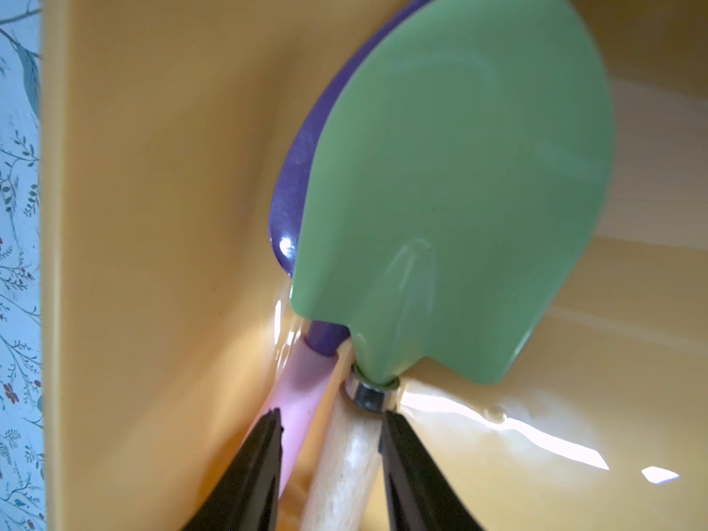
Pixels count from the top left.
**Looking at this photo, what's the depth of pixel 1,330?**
21.9 cm

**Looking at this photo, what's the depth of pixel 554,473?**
10.5 cm

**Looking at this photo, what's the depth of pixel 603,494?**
10.1 cm

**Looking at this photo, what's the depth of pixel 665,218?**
7.8 cm

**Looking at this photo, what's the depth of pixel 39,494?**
25.6 cm

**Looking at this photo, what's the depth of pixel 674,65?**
7.2 cm

